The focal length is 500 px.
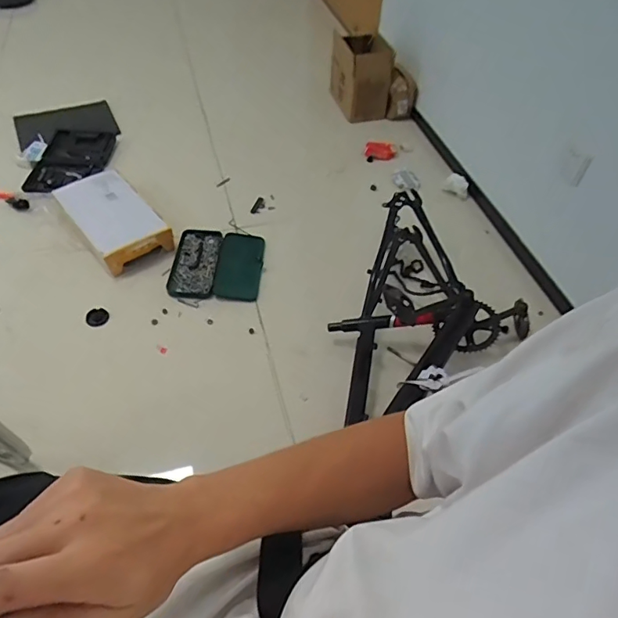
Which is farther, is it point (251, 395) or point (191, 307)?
point (191, 307)

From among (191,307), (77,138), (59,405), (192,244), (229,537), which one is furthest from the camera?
(77,138)

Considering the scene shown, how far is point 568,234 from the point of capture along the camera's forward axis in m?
1.404

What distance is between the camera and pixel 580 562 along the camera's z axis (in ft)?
0.660

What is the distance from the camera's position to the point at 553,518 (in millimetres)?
219

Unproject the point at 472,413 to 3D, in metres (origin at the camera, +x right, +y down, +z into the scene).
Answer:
(0.099, 0.063, 0.302)

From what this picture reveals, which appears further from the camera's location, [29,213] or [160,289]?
[29,213]

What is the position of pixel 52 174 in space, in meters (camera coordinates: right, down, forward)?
(-0.842, -0.443, 1.646)

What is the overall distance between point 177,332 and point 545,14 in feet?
3.250

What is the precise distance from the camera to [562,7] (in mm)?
592

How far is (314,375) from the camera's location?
115.2 cm

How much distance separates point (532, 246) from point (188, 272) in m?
0.969

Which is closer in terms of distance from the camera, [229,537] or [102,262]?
[229,537]

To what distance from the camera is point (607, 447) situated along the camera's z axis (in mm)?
220

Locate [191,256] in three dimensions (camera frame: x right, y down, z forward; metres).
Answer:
(-0.334, -0.148, 1.421)

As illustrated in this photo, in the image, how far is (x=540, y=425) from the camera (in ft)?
0.858

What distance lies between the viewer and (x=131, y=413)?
1.172 metres

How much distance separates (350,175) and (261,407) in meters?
0.877

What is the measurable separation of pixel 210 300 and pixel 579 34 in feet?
3.175

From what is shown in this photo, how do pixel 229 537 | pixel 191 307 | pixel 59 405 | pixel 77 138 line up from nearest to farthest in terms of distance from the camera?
pixel 229 537 → pixel 59 405 → pixel 191 307 → pixel 77 138

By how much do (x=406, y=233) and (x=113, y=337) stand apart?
2.805 feet

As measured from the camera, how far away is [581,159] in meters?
1.170

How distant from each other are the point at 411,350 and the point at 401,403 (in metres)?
0.216
